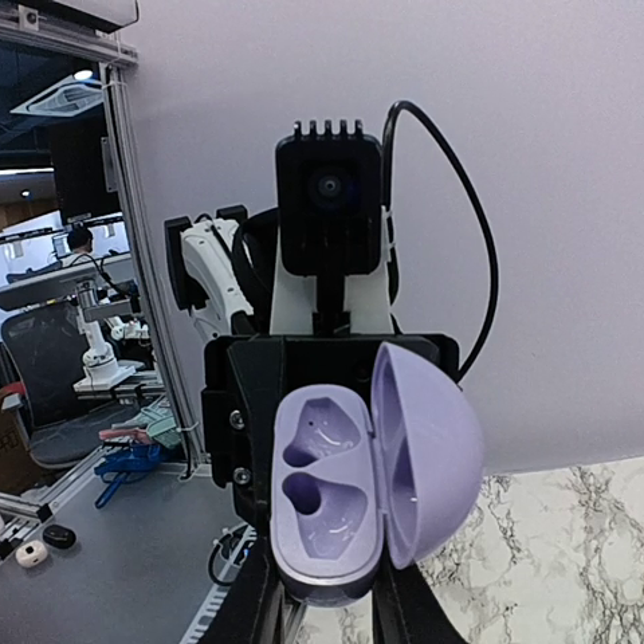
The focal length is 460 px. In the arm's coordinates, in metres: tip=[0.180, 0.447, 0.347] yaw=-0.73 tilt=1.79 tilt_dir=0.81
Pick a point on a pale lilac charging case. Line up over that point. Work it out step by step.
Pale lilac charging case: at (358, 482)
Spot straight below the gripper: (330, 553)
Error right in the image ≈ 0.009 m
Error up in the image ≈ -0.005 m (measured parallel to the ground, though from here the point appears above the landing spot)
Image right, in the arm's axes = (cos(yaw), sin(yaw)) = (cos(-0.73), sin(-0.73)) = (0.745, -0.667)
Image up, in the arm's axes = (-sin(yaw), cos(yaw)) = (0.667, 0.745)
Move = error right · image right + error up · image up = 0.009 · (0.745, -0.667) + (-0.005) · (0.667, 0.745) = (0.003, -0.010) m
Target = tip + move = (0.180, 0.447) + (0.003, -0.010) = (0.183, 0.437) m
Distance to move = √(0.003² + (-0.010)²) = 0.010 m
Lined up to begin with (within 0.02 m)? 0.010 < 0.02, so yes
